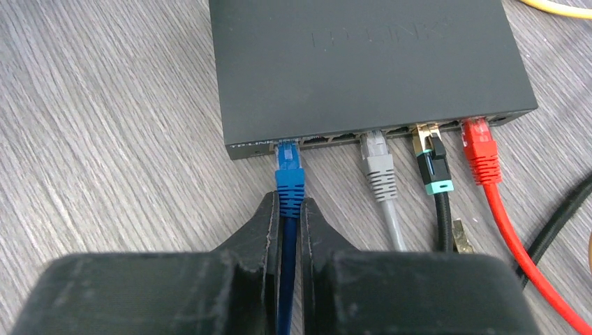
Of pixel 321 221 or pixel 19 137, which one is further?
pixel 19 137

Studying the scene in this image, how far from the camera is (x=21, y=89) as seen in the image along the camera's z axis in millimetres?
152

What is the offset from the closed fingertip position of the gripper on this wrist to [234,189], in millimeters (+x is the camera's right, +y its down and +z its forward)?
(-29, -6, 3)

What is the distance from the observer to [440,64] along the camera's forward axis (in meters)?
0.152

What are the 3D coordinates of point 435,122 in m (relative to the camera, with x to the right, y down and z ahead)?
(0.067, -0.023, 0.147)

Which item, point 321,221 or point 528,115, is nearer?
point 321,221

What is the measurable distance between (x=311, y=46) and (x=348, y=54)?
1.8cm

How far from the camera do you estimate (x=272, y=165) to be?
157 millimetres

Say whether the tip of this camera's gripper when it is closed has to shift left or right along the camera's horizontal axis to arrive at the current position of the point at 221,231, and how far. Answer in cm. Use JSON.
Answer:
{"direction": "left", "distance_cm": 3.4}

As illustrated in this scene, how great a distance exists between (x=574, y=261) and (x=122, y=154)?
0.246m

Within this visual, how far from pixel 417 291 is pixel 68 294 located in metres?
0.037

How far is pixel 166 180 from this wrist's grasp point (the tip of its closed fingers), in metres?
0.063

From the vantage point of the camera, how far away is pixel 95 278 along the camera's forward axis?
32 mm

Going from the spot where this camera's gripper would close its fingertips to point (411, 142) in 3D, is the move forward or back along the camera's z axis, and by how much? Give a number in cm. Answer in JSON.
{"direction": "forward", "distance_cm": 1.9}

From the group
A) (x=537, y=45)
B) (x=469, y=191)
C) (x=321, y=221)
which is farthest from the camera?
(x=537, y=45)

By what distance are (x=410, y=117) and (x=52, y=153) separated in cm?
17.6

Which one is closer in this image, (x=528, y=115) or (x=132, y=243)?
(x=132, y=243)

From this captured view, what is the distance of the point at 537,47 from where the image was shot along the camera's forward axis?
19.3cm

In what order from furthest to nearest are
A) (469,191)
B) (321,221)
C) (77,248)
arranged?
1. (469,191)
2. (77,248)
3. (321,221)

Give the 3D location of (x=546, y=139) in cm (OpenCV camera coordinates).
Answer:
(14.8, -1.7, 17.8)

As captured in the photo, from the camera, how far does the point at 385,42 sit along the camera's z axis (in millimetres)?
150

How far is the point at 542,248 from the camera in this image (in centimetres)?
15.8

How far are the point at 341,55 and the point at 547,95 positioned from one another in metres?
0.139

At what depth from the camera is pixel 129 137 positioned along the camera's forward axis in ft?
0.501

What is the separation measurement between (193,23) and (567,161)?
0.232 metres

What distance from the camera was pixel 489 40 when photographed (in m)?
0.158

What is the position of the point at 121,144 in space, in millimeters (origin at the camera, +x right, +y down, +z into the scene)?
(-89, -12, 151)
